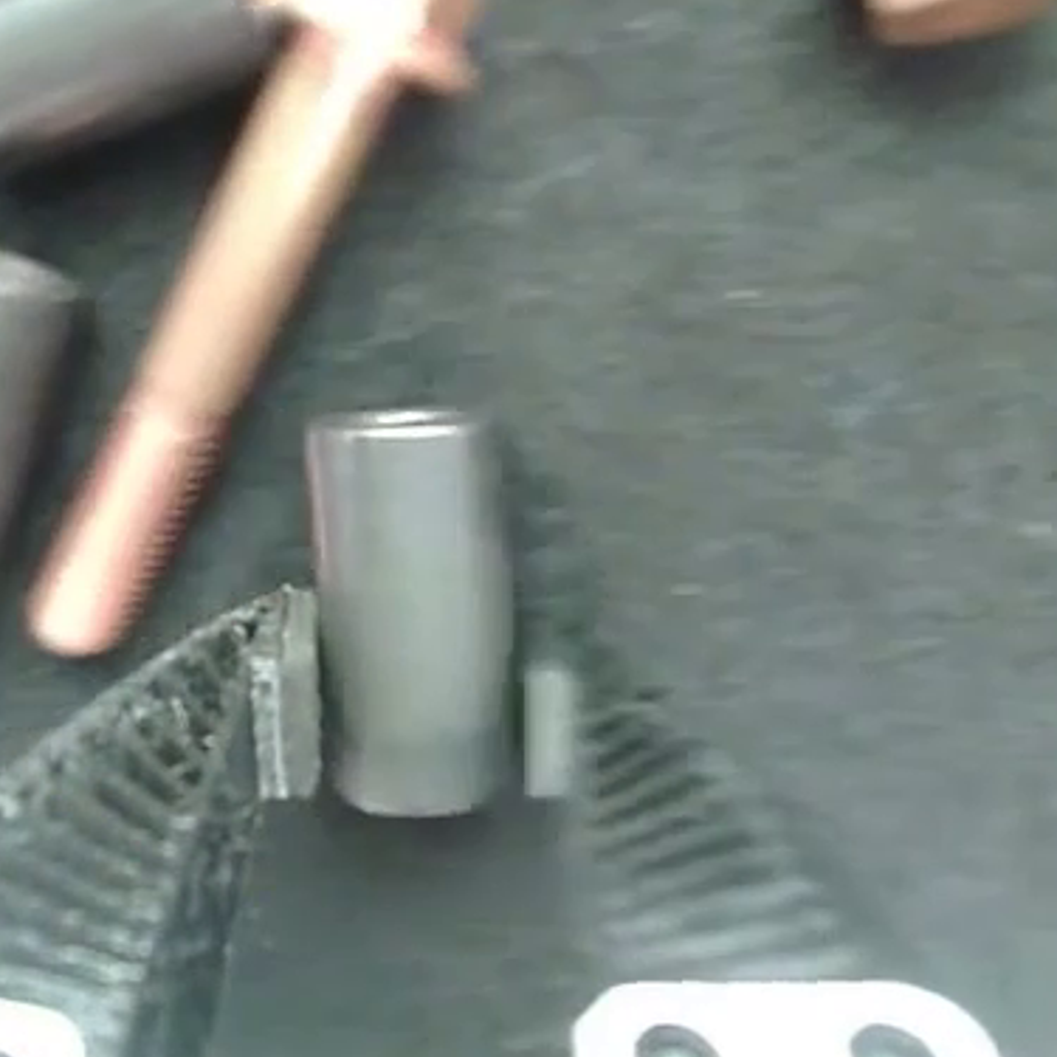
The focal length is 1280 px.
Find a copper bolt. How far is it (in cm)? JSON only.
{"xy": [238, 314], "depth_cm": 12.7}
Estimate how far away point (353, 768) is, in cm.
12.1
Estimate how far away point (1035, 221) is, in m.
0.114
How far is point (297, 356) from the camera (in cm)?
13.8
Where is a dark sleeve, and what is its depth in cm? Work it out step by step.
Position in the image: (412, 539)
Edges: (401, 409), (430, 816)
Size in pixels = sqrt((430 - 401)^2 + (816 - 409)^2) = 408 px
True size ≈ 3.8 cm
Depth = focal length * true size / size in pixels = 1280 * 3.8 / 408 = 11.9 cm
